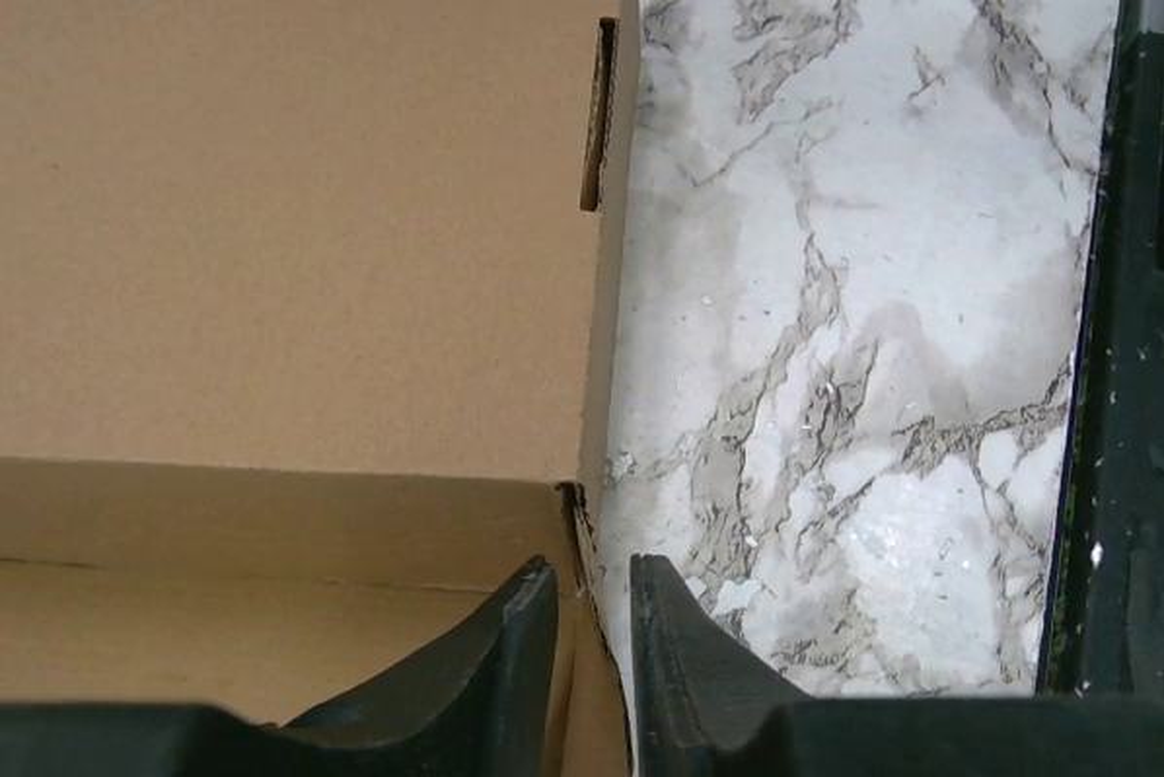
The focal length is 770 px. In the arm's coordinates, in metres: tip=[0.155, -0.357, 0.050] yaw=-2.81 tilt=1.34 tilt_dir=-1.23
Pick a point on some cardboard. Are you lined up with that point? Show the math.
Cardboard: at (314, 234)
Going straight down, the gripper lands at: (598, 605)
Error right in the picture ~ -0.056 m
Error up in the picture ~ 0.064 m
Picture right, in the arm's axes = (cos(yaw), sin(yaw)) = (cos(-2.81), sin(-2.81)) = (-0.946, -0.326)
Picture up, in the arm's axes = (-sin(yaw), cos(yaw)) = (0.326, -0.946)
Move = error right * picture right + error up * picture up = -0.056 * (-0.946, -0.326) + 0.064 * (0.326, -0.946) = (0.074, -0.042) m
Goal = tip + move = (0.155, -0.357) + (0.074, -0.042) = (0.229, -0.399) m
Distance to move = sqrt(0.074**2 + (-0.042)**2) = 0.085 m
Lined up (within 0.02 m)? 0.085 >= 0.02, so no
